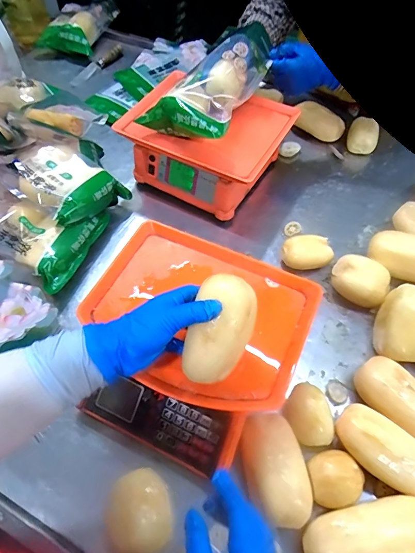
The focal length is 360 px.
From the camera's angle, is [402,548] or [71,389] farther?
[402,548]

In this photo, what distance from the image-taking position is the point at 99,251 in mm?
697

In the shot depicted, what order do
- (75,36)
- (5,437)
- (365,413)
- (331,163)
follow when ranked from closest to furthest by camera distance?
(5,437) < (365,413) < (331,163) < (75,36)

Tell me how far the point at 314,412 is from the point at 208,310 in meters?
0.23

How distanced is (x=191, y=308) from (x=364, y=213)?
1.775 ft

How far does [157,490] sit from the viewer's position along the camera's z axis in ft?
1.44

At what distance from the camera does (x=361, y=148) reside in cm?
84.1

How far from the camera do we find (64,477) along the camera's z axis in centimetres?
48.7

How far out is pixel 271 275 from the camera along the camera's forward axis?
1.739 ft

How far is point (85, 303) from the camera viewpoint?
0.48 m

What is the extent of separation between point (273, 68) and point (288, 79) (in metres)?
0.04

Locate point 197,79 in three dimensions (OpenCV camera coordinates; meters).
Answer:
(-0.018, -0.361, 0.664)

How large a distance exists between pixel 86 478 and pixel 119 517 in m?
0.09

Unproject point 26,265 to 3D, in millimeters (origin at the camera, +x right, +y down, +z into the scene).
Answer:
(-306, -19, 614)

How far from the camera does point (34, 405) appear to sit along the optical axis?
13.36 inches

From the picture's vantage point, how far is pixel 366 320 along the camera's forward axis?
619 millimetres

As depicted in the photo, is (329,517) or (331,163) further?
(331,163)

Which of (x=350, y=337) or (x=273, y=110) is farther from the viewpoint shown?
(x=273, y=110)

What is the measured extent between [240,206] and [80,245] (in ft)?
1.11

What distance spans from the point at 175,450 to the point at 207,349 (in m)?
0.19

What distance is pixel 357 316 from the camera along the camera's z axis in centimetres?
62.4

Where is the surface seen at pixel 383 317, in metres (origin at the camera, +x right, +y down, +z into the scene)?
(0.277, 0.065, 0.572)

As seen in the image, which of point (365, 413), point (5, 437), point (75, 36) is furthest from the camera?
point (75, 36)
